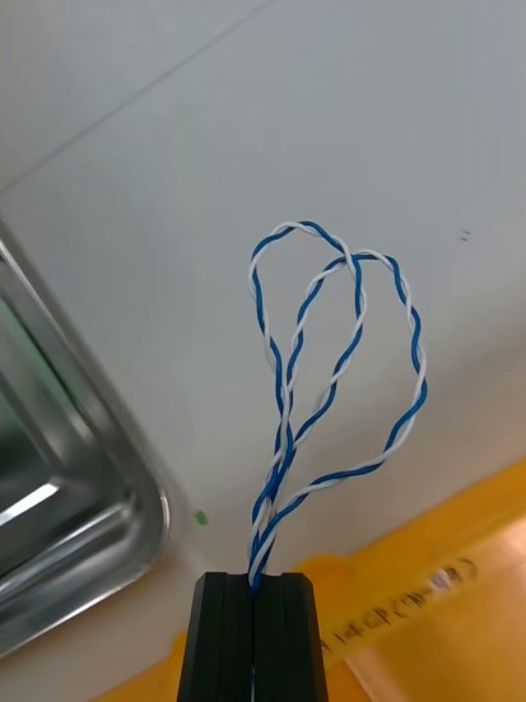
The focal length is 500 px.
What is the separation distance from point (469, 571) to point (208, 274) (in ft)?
0.554

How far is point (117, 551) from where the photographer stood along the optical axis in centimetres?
24.6

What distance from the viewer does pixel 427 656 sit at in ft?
0.869

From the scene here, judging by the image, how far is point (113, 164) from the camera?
9.49 inches

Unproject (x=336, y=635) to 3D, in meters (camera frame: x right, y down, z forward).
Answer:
(0.028, 0.110, 0.194)

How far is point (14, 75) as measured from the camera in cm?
23.7

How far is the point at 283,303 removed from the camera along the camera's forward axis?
0.808 feet

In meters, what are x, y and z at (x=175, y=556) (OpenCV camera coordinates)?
(-0.047, 0.109, 0.267)

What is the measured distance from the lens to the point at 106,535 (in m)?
0.259

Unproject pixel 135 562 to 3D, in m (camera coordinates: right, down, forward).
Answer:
(-0.060, 0.100, 0.238)

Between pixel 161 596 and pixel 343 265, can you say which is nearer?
pixel 343 265

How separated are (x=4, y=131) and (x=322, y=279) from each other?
172 millimetres

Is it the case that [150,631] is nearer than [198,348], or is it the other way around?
[198,348]

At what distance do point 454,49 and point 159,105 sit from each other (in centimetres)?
13.9

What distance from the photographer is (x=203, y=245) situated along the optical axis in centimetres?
24.4

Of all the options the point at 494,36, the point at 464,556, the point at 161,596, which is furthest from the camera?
the point at 161,596

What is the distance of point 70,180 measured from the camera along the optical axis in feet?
0.797

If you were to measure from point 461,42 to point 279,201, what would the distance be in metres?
0.109

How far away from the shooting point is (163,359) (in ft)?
0.830

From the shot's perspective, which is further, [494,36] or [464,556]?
[494,36]

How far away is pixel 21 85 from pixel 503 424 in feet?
0.946

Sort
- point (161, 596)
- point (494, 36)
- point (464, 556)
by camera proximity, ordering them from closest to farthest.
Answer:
point (464, 556), point (494, 36), point (161, 596)

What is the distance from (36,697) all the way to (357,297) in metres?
0.283
